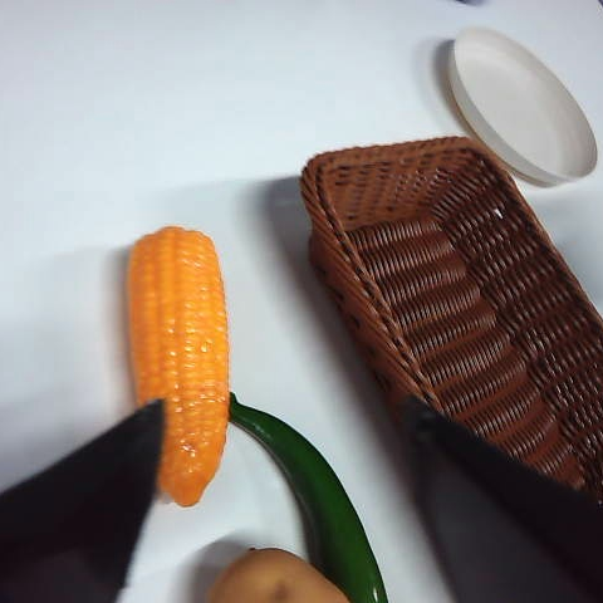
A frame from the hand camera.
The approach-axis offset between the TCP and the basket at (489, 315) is 0.27 m.
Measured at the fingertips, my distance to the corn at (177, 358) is 0.13 m.
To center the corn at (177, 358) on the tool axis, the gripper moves 0.05 m left and 0.04 m down.
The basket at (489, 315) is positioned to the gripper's right.
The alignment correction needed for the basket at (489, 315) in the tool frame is 0.15 m right and 0.08 m down.
